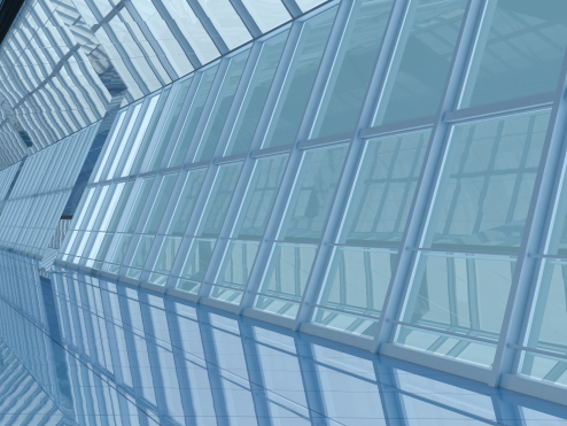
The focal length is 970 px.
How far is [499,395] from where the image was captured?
7310mm

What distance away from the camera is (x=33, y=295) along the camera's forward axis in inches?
564

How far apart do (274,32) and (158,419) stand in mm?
12183

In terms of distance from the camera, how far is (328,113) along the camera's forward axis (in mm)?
34479

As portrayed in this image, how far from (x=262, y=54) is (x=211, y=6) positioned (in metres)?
22.6

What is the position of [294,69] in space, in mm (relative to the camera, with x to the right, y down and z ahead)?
(409, -5077, 35164)

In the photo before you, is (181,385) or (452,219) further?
(452,219)

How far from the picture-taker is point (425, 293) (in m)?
36.2

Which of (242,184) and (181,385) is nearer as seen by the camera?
(181,385)

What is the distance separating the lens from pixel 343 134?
12.3 metres

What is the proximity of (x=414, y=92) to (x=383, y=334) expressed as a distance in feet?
94.3

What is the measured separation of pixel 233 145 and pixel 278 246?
13.3 feet

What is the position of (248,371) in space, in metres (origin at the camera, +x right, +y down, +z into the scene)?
(-0.26, 1.08, 7.63)

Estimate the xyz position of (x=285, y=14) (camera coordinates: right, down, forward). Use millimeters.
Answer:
(37, -3074, 15215)

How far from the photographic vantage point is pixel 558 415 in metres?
6.59

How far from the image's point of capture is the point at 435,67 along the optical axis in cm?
3881

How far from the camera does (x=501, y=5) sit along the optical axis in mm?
42200

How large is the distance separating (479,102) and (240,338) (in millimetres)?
31359

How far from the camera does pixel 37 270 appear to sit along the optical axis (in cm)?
2315

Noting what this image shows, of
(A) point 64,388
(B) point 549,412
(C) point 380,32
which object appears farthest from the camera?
(C) point 380,32

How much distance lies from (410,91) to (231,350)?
29502 mm

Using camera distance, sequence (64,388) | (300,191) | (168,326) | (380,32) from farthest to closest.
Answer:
(380,32) > (300,191) > (168,326) > (64,388)

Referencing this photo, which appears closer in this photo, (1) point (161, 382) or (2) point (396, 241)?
(1) point (161, 382)
